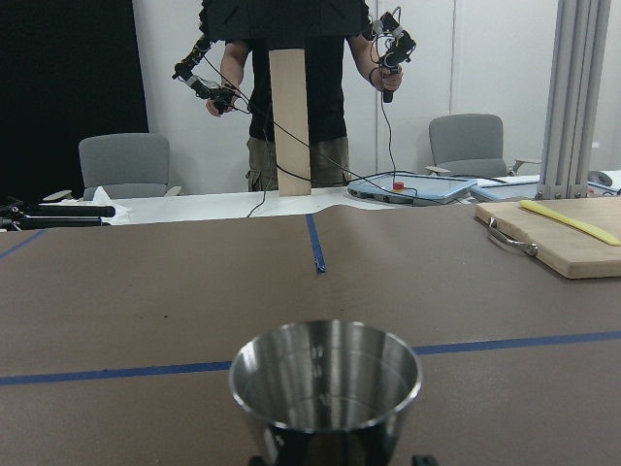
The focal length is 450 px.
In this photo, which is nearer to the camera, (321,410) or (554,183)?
(321,410)

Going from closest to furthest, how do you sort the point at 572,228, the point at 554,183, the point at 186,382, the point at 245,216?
the point at 186,382, the point at 572,228, the point at 554,183, the point at 245,216

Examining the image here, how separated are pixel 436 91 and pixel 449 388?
249.2 centimetres

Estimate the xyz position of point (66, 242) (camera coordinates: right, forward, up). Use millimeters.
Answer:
(-339, 625, -9)

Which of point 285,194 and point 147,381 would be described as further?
point 285,194

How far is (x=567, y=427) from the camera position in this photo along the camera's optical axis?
0.816 feet

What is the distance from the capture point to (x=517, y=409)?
0.265 meters

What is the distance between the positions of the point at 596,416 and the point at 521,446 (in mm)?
55

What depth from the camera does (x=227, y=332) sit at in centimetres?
36.5

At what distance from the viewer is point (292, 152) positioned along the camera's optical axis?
4.163 feet

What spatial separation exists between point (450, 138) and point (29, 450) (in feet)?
8.015

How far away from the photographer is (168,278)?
48.0 centimetres

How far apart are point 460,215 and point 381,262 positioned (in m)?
0.224

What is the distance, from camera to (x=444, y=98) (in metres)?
2.542

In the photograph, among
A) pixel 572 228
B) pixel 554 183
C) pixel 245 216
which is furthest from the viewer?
pixel 245 216

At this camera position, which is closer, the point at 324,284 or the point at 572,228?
the point at 324,284

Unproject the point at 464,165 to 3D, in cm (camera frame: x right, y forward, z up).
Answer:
(82.6, 243.4, 37.8)

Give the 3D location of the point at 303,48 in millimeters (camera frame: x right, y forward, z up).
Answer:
(-21, 1192, 495)

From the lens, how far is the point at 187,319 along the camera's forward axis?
390mm

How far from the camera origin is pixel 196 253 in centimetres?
55.1

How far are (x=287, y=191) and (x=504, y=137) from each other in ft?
6.092

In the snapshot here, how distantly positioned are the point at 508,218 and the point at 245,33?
89.2 centimetres

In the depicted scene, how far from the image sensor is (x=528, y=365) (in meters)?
0.305
